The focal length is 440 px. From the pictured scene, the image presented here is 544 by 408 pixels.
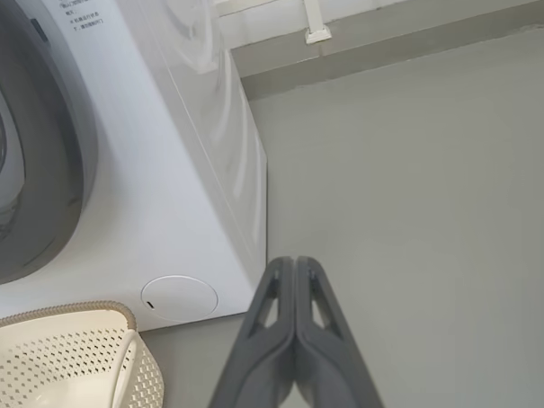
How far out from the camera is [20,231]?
1.503 feet

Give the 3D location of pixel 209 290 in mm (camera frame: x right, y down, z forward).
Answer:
(-83, 115, 587)

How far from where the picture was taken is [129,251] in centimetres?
54.1

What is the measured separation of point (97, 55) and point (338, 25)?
3.009 feet

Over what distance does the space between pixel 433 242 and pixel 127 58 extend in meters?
0.47

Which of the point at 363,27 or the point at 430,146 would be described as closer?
the point at 430,146

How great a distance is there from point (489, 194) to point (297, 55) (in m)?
0.62

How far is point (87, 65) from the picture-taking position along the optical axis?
39.5 centimetres

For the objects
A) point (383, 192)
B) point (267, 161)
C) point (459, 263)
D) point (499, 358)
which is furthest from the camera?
point (267, 161)

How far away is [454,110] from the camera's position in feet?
2.78

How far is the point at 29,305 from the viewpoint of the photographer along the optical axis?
607 mm

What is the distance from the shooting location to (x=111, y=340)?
1.964ft

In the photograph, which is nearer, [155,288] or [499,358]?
[499,358]

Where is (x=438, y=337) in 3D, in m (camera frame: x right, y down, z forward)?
(0.194, 0.157, 0.517)

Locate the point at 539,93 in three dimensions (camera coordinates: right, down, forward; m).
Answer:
(0.498, -0.208, 0.808)

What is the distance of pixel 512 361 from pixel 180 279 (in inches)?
15.67

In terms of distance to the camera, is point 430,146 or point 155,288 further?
point 430,146

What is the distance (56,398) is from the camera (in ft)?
2.09

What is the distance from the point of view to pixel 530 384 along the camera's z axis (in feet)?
1.46

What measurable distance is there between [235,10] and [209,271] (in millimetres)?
746

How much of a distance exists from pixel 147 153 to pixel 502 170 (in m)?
0.55

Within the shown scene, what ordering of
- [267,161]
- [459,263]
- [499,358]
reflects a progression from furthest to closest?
1. [267,161]
2. [459,263]
3. [499,358]

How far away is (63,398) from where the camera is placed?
63.3 cm
